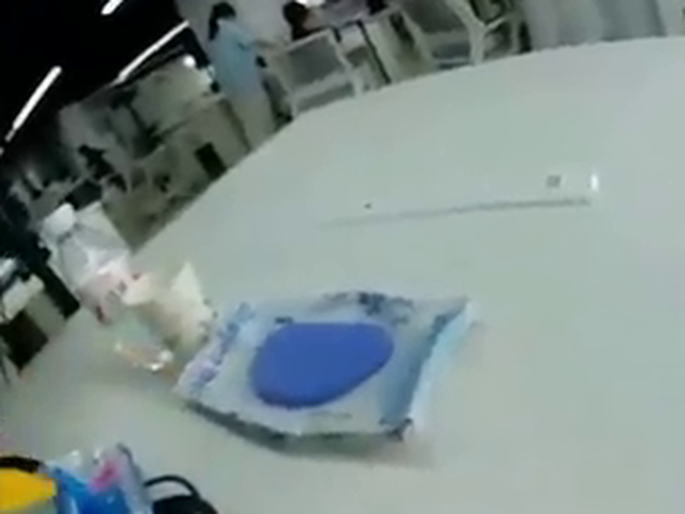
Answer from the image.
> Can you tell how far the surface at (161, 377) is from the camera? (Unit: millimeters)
Its depth is about 412 millimeters.
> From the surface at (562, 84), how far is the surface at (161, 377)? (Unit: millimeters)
My estimate is 645 millimeters.
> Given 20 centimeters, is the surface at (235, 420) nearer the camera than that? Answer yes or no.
no
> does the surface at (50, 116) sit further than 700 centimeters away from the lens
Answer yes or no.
no
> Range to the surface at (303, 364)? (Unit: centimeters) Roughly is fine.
32 centimeters, roughly.
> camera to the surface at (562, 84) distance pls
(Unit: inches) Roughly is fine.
Roughly 24 inches from the viewpoint.
